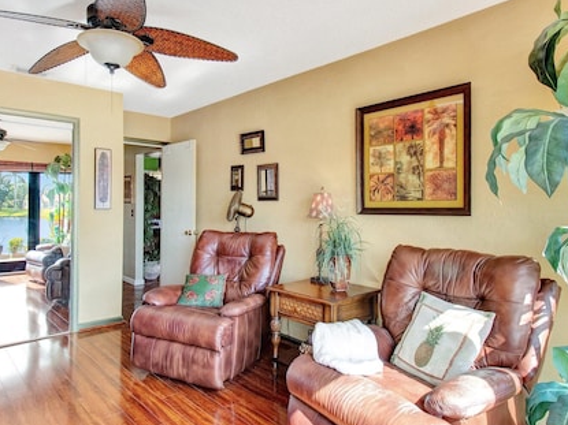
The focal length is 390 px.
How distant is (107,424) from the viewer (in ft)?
7.37

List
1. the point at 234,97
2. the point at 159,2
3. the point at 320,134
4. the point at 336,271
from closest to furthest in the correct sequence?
the point at 159,2 → the point at 336,271 → the point at 320,134 → the point at 234,97

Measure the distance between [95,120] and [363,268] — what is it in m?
3.13

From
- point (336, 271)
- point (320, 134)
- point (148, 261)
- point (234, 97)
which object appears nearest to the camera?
point (336, 271)

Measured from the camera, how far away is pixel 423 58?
2749mm

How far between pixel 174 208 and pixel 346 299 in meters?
3.08

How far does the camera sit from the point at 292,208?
12.1 ft

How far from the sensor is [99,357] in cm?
322

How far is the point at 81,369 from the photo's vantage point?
2966 millimetres

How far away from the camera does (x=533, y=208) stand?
2.31 m

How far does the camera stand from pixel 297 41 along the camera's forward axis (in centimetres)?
286

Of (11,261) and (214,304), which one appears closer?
(214,304)

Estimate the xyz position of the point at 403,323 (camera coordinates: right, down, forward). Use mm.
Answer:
(677, 640, 2320)

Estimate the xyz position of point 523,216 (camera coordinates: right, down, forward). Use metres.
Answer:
(1.37, 0.02, 2.35)

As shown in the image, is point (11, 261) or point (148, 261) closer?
point (11, 261)

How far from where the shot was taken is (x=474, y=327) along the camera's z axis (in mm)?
1987

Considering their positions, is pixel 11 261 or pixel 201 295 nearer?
pixel 201 295

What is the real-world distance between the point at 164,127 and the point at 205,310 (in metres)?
3.17

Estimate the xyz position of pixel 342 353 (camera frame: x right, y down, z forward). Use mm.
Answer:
(296, 734, 2069)

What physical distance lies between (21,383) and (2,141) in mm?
2257

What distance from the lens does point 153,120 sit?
16.7ft

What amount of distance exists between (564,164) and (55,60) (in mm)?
2562

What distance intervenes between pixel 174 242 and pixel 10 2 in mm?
3265
